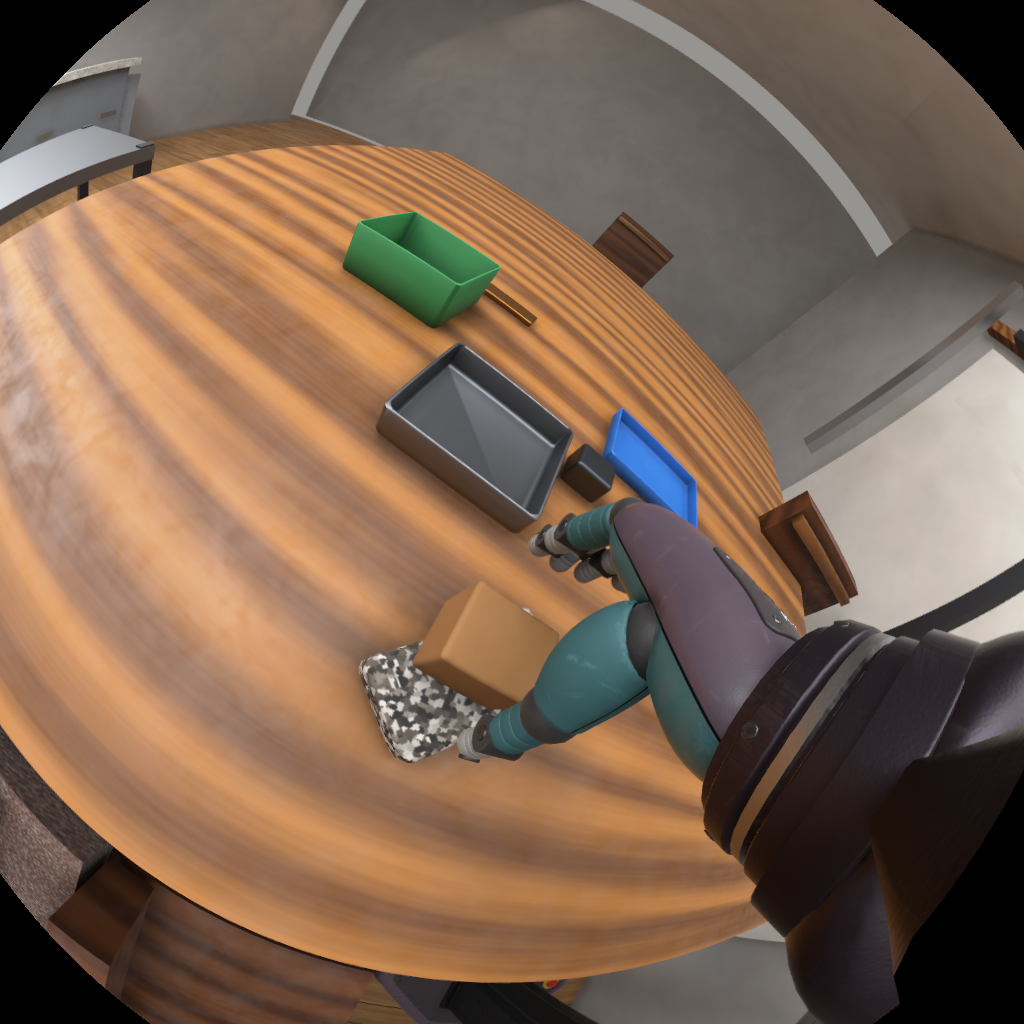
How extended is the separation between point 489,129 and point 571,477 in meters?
4.490

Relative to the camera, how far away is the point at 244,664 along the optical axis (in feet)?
0.580

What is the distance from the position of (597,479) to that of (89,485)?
0.458 meters

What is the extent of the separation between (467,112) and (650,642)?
486.2cm

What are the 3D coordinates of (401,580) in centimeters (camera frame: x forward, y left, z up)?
(26.2, 8.0, -5.0)

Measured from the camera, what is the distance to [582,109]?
2112mm

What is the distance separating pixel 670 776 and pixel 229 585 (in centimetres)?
43.4

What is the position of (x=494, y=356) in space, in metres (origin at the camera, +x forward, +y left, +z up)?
(0.448, 0.022, 0.196)

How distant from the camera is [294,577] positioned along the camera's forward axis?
0.219 m

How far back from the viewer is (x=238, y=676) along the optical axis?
171mm

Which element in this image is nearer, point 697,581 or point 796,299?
point 697,581

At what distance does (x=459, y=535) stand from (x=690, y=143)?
168.16 inches

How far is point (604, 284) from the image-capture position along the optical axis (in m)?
0.920

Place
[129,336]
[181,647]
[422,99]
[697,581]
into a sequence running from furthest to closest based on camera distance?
[422,99]
[129,336]
[181,647]
[697,581]

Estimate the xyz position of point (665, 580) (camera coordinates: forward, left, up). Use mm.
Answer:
(92, -40, -18)

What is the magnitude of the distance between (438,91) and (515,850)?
526.7 centimetres

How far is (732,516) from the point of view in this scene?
0.659 meters

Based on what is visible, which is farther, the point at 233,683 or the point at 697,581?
the point at 233,683

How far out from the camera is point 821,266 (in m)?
2.329

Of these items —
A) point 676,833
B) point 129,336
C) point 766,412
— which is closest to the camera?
point 129,336

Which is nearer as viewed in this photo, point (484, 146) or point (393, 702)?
point (393, 702)

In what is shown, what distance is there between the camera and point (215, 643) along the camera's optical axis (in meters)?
0.171

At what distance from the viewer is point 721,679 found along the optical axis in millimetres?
63
